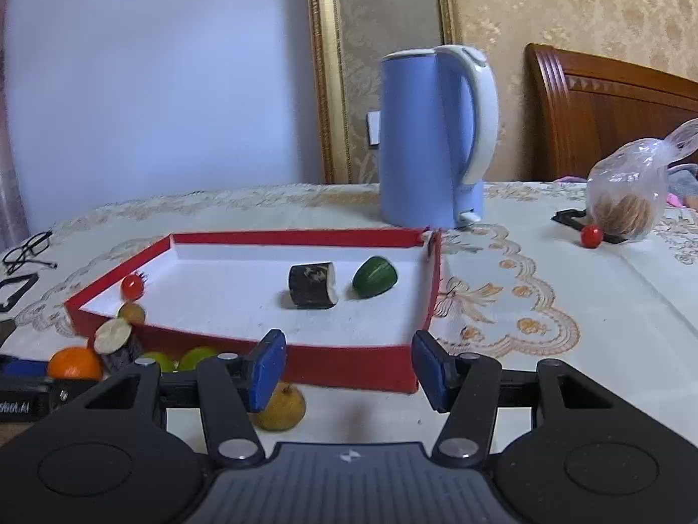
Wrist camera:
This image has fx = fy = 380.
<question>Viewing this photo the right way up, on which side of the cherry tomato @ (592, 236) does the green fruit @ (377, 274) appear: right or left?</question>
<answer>Left</answer>
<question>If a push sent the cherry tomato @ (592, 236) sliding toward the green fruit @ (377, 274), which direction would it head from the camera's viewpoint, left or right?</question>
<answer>Left</answer>
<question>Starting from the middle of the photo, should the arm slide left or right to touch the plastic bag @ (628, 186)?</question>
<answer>Right</answer>
